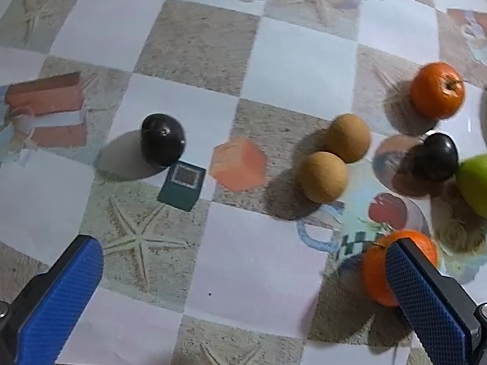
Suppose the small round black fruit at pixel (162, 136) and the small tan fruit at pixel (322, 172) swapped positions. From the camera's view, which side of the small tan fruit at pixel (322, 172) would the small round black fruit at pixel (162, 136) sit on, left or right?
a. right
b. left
a

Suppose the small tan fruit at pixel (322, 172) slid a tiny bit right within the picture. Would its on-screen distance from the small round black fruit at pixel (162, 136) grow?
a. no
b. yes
b

